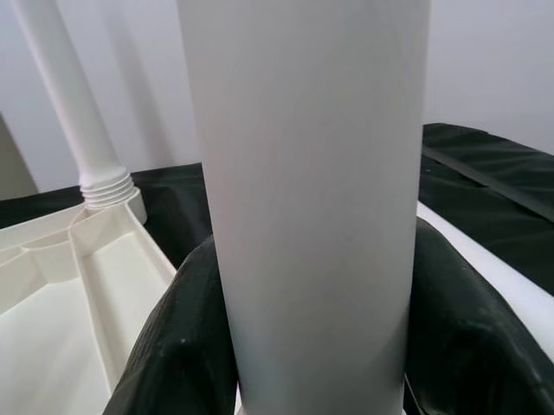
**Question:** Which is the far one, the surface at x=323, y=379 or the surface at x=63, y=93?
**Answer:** surface at x=63, y=93

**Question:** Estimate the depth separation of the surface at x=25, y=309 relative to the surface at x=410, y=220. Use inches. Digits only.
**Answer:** 9.2

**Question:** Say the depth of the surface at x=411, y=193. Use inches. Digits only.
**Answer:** 2.3

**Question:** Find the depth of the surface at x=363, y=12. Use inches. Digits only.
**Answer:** 2.0

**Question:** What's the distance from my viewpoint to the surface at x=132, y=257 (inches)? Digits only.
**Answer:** 13.6

